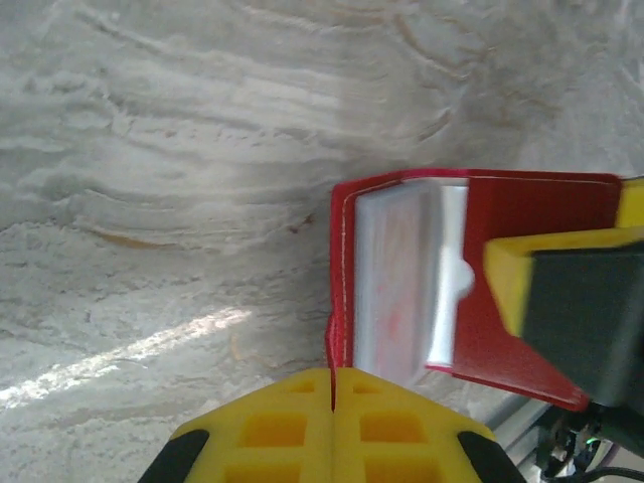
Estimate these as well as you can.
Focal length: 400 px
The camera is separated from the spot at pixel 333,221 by 15 centimeters.
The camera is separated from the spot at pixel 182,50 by 11 centimeters.
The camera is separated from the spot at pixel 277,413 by 7 centimeters.
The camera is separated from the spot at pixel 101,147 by 11 centimeters.
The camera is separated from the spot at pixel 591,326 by 12 centimeters.
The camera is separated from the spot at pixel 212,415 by 7 centimeters.
